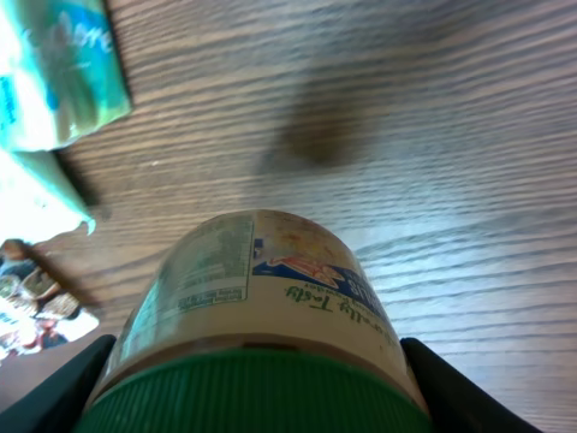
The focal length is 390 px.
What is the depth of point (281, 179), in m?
0.172
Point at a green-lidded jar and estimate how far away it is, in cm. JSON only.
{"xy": [256, 350], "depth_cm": 6.3}
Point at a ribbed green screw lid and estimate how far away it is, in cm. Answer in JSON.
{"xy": [241, 390], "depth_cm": 5.7}
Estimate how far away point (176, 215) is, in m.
0.197
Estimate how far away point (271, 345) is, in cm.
6.4
